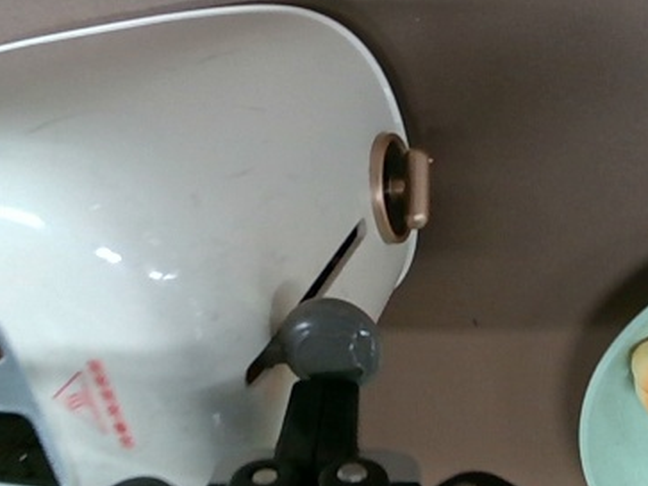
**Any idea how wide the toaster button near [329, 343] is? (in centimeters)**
Around 2.4 cm

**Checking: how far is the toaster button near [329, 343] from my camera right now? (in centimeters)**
Around 15.3 cm

